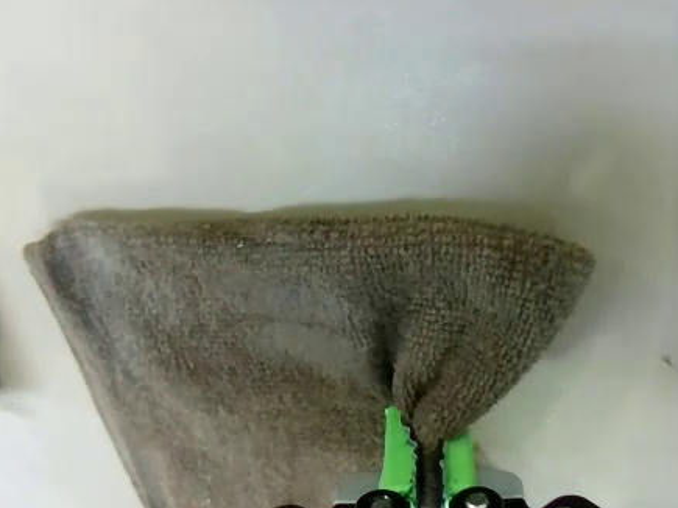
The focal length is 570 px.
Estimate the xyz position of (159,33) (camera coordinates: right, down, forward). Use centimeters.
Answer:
(-4.4, -5.6, 13.0)

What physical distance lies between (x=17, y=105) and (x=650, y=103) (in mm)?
171

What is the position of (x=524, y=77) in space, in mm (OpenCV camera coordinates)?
(39, -38, 113)

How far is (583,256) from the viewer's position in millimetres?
120

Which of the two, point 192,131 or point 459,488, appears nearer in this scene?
point 459,488

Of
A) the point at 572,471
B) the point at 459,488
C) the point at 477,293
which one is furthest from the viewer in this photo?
the point at 572,471

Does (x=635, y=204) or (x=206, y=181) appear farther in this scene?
(x=206, y=181)

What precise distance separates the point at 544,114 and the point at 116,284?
12.3 centimetres

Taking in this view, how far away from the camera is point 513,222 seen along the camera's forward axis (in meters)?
0.125

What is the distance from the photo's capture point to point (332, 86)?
125mm

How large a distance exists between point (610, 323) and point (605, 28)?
0.069 meters

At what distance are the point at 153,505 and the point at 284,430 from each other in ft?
0.271

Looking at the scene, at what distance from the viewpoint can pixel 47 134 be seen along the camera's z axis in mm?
153

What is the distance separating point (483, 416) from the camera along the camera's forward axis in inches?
5.90

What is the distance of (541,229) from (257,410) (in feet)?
0.309

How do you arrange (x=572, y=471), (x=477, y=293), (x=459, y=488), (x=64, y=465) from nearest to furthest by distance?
(x=459, y=488) < (x=477, y=293) < (x=572, y=471) < (x=64, y=465)

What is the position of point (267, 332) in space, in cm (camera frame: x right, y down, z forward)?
(-1.9, 2.1, 14.8)

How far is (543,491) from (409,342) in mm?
70

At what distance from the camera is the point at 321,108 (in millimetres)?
128

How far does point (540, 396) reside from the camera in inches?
5.59

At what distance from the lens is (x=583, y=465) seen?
0.147 metres

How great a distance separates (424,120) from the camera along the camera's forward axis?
0.403ft
